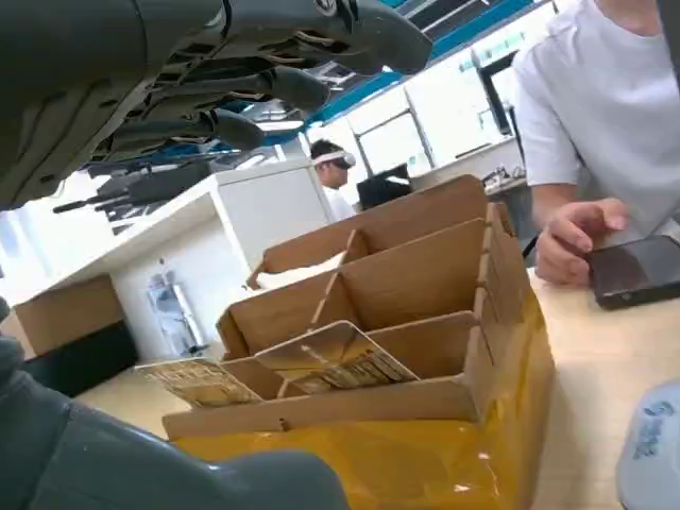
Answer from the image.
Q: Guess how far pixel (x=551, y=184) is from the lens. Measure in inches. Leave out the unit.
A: 29.5
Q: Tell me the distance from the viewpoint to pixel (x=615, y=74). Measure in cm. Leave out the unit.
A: 68.1
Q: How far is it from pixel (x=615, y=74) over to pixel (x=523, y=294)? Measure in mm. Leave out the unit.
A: 583
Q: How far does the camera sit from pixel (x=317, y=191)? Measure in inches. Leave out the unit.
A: 30.2
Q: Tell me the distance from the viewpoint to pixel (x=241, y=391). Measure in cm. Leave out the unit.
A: 23.4
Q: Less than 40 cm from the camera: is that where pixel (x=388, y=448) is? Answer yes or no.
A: yes
